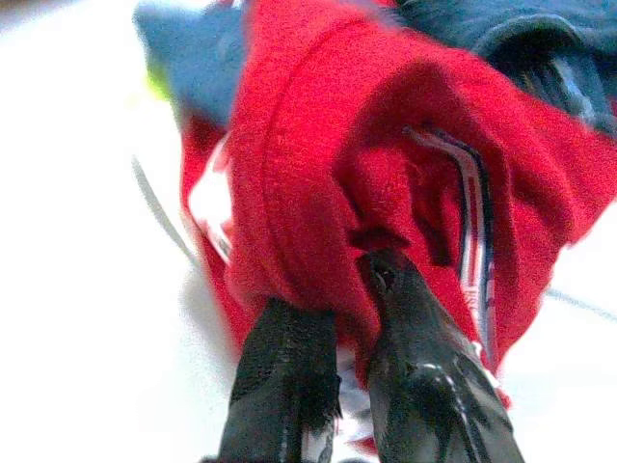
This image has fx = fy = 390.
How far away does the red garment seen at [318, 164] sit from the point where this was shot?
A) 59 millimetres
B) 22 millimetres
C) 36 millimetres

A) 59 millimetres

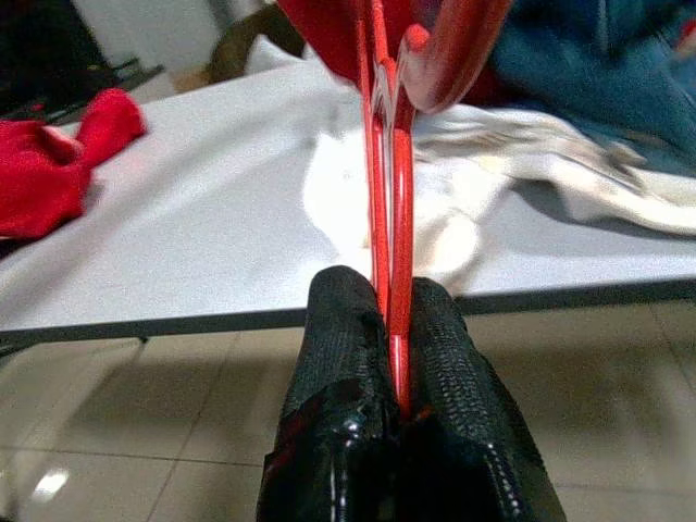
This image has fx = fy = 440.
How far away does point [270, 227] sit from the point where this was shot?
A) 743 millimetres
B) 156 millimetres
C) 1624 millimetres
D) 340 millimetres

D) 340 millimetres

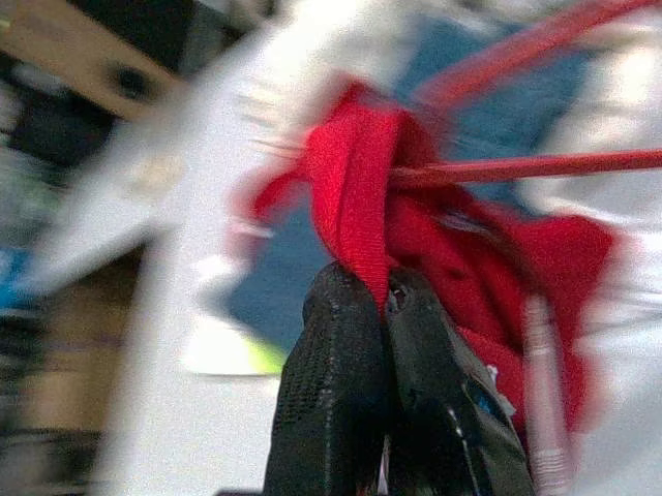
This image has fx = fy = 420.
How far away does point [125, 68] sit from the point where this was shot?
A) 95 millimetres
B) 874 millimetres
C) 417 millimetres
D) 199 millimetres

B) 874 millimetres

